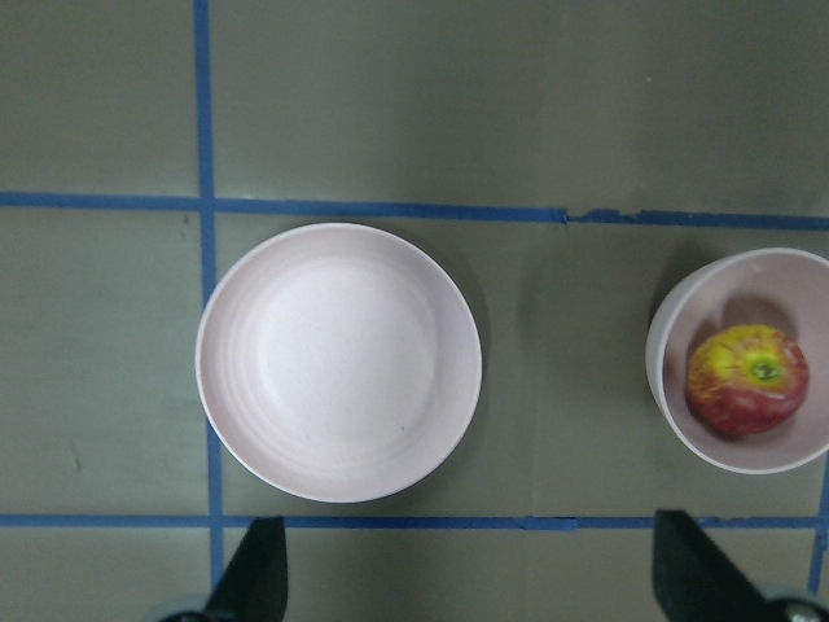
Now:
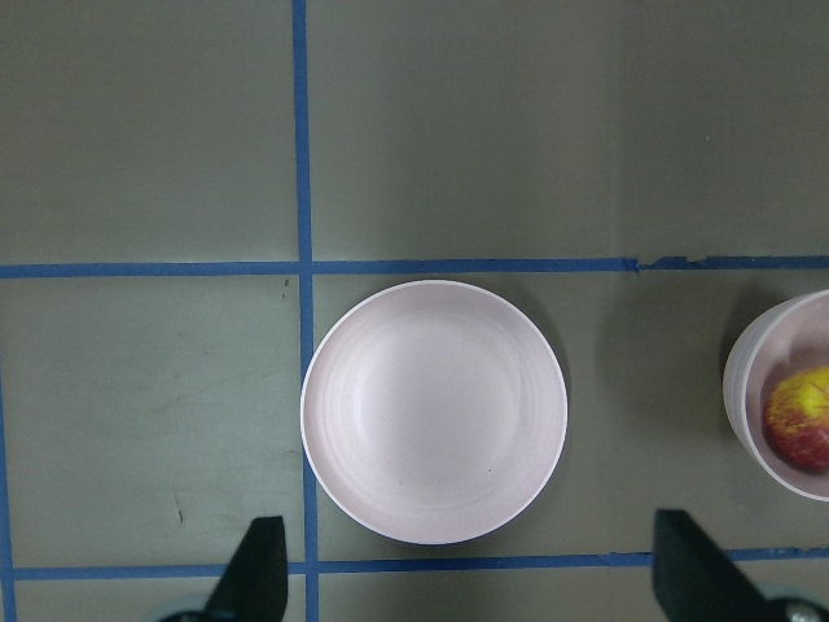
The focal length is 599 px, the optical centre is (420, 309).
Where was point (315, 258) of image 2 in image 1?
[217, 194]
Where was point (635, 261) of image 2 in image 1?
[563, 212]
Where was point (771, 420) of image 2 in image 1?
[689, 384]
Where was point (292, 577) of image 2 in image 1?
[196, 531]
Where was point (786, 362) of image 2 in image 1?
[717, 323]
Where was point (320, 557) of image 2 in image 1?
[225, 512]
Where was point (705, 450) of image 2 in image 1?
[628, 414]
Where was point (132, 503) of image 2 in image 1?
[24, 449]
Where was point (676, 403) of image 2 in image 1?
[601, 364]
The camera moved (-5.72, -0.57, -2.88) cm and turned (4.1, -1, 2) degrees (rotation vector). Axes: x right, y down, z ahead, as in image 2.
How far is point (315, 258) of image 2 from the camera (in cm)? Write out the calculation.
Match in image 1: (217, 194)
Lens distortion: small
Without the rotation = (217, 194) rotated by (-4.1, 1, -2) degrees = (228, 245)
Parallax in x = 228 - 315 = -87 px
Pixels from centre = 228 - 420 = -192 px
Depth = (focal length · move right - pixels from centre · move ahead) / parallax = (599 · (-5.72) - (-192) · (-2.88)) / (-87) = (-3426.28 - 552.96) / (-87) = -3979.24 / (-87) = 45.7 cm
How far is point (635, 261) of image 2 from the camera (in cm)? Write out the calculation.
Match in image 1: (563, 212)
Lens distortion: small
Without the rotation = (563, 212) rotated by (-4.1, 1, -2) degrees = (570, 250)
Parallax in x = 570 - 635 = -65 px
Pixels from centre = 570 - 420 = 150 px
Depth = (focal length · move right - pixels from centre · move ahead) / parallax = (599 · (-5.72) - 150 · (-2.88)) / (-65) = (-3426.28 - (-432)) / (-65) = -2994.28 / (-65) = 46.1 cm
